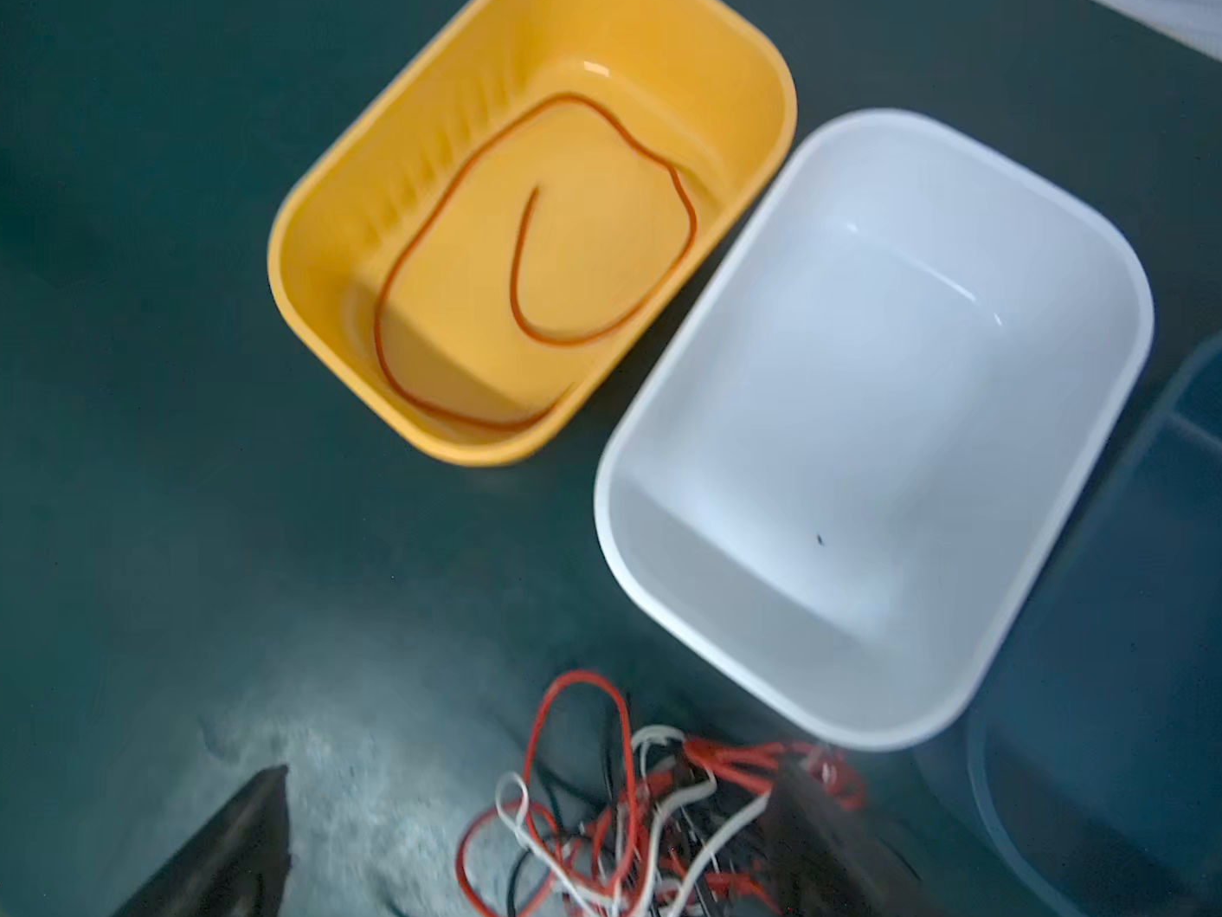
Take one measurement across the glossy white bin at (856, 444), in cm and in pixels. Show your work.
Physical size: about 24.7 cm
Opposite edges: (728, 674), (1025, 169)
Size in the image = sqrt((1025 - 728)^2 + (674 - 169)^2) = 586 px
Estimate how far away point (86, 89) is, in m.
0.369
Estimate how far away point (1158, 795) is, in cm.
26.6
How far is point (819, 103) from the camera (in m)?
0.345
